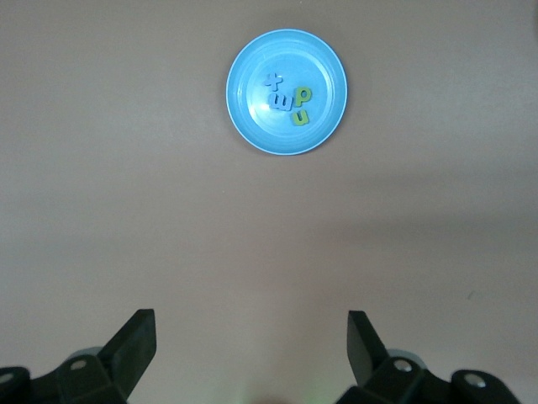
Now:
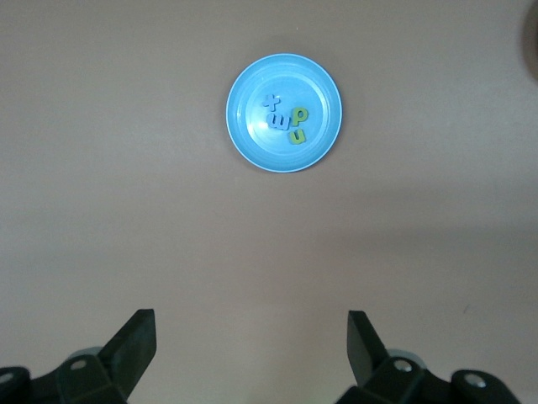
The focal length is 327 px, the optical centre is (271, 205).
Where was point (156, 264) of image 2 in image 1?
[155, 250]
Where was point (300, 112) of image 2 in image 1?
[303, 91]
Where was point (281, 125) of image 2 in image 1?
[283, 106]
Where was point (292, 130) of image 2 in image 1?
[294, 110]
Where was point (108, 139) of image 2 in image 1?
[103, 120]
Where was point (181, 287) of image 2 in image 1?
[180, 273]
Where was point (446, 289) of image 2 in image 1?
[451, 275]
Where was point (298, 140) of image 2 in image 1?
[301, 121]
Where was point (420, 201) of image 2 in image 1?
[427, 185]
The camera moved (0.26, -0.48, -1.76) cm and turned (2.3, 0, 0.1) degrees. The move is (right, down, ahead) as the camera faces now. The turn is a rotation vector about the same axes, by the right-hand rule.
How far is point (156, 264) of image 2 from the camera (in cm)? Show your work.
Match in image 1: (155, 250)
Lens distortion: small
Without the rotation = (155, 250) rotated by (-2.3, 0, -0.1) degrees = (154, 264)
Parallax in x = 154 - 156 = -2 px, too small to triangulate
Depth by eye ≈ 63.8 cm
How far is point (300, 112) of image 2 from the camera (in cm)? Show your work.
Match in image 1: (303, 91)
Lens distortion: small
Without the rotation = (303, 91) rotated by (-2.3, 0, -0.1) degrees = (302, 105)
Parallax in y = 105 - 112 = -7 px, too small to triangulate
Depth by eye ≈ 57.4 cm
